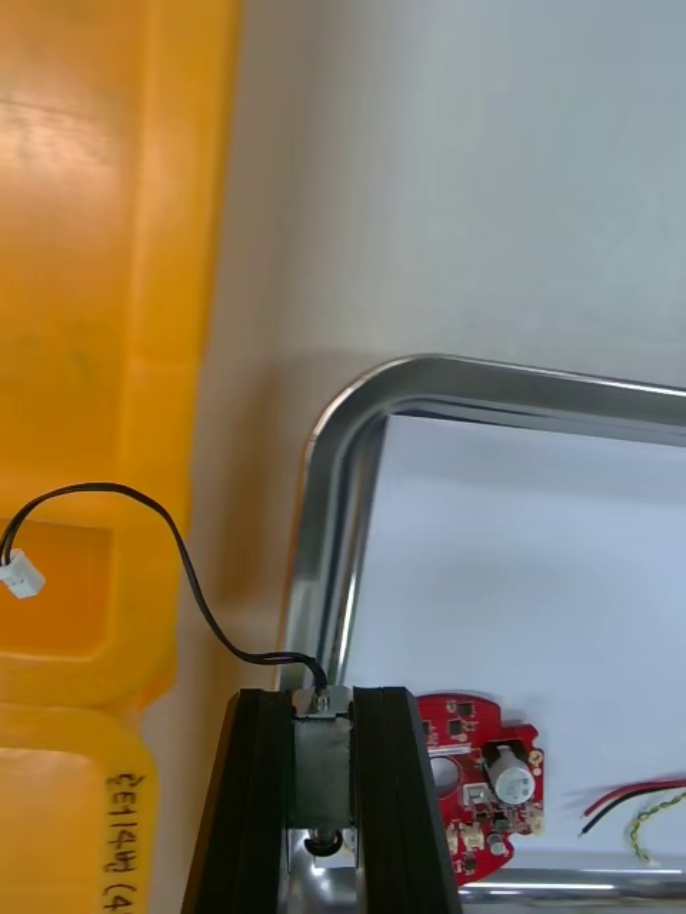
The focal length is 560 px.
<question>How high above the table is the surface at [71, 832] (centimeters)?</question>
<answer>Roughly 6.8 cm.</answer>
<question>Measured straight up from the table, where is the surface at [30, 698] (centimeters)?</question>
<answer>Roughly 6.8 cm.</answer>
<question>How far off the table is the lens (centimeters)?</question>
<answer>Roughly 19.5 cm.</answer>
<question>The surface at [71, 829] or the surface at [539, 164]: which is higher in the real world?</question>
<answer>The surface at [71, 829].</answer>
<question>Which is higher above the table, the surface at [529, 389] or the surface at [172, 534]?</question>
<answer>The surface at [172, 534].</answer>
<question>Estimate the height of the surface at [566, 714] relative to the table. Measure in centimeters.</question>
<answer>Roughly 0.0 cm.</answer>
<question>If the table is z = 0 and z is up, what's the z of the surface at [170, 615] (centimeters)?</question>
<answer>Roughly 6.8 cm.</answer>
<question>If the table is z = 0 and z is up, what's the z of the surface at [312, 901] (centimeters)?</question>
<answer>Roughly 1.6 cm.</answer>
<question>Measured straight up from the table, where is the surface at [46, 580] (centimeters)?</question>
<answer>Roughly 3.5 cm.</answer>
